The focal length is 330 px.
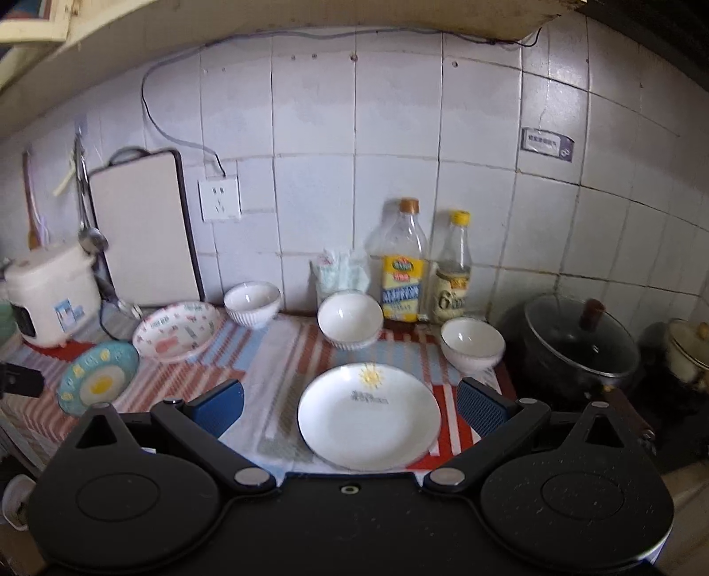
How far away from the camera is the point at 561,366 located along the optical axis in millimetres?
418

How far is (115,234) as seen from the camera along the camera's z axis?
2.031 ft

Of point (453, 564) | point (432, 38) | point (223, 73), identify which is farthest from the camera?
point (223, 73)

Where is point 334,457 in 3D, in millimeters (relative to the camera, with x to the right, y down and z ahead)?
(-16, 198, 402)

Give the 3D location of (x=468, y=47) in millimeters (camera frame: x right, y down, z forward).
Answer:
(207, -443, 402)

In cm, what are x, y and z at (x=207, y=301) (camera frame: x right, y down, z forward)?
(-33.5, -1.4, 74.2)

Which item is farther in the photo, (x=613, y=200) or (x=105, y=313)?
(x=105, y=313)

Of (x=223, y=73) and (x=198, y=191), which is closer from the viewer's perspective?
(x=223, y=73)

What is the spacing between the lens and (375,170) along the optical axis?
549mm

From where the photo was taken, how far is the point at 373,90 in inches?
18.52

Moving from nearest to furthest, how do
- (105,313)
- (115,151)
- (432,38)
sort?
(432,38), (115,151), (105,313)

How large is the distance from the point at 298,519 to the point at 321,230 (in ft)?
1.987

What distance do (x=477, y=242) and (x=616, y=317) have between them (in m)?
0.459

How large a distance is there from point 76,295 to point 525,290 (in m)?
1.031

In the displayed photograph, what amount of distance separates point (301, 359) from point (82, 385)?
0.448m

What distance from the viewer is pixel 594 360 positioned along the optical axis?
40.4 cm

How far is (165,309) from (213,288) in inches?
4.84

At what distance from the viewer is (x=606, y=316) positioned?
0.491m

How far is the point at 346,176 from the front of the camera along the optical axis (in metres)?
0.560

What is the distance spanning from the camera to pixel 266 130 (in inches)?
20.61

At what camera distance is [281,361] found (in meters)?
0.573

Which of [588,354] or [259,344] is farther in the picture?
[259,344]

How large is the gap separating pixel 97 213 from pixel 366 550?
33.51 inches
